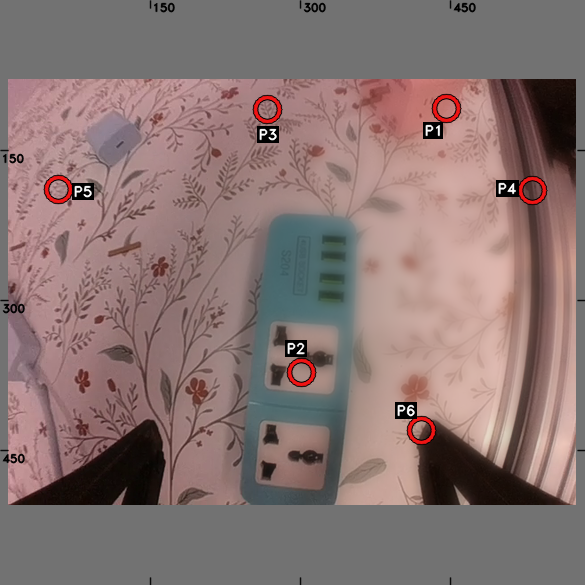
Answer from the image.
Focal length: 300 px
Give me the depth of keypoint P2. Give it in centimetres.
14.2

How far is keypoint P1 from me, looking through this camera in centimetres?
19.2

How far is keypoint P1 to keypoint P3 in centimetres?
15.2

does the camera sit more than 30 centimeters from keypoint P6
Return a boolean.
False

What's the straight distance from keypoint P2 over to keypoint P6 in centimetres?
8.6

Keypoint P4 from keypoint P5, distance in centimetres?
46.1

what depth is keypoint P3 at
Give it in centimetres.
23.3

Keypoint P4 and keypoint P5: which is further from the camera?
keypoint P5

